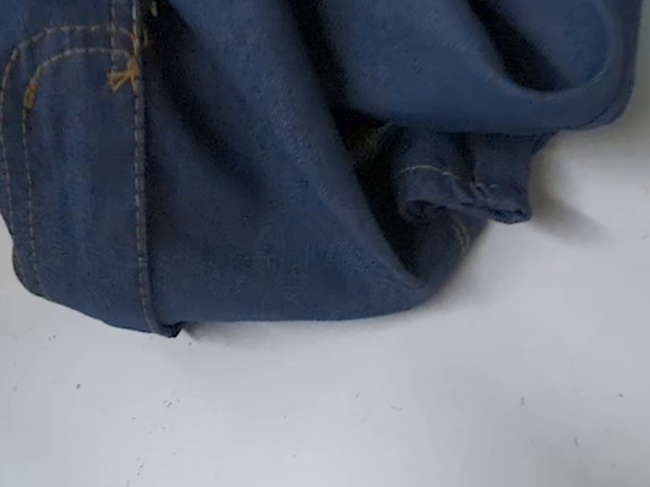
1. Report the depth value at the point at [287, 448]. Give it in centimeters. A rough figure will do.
26 cm.
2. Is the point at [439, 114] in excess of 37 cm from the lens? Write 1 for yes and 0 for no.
0
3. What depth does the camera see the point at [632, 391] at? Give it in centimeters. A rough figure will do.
21 cm.
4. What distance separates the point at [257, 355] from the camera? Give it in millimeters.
289 mm.
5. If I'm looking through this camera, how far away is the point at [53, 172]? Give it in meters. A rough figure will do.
0.23 m.
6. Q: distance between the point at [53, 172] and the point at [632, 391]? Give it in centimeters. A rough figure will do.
21 cm.
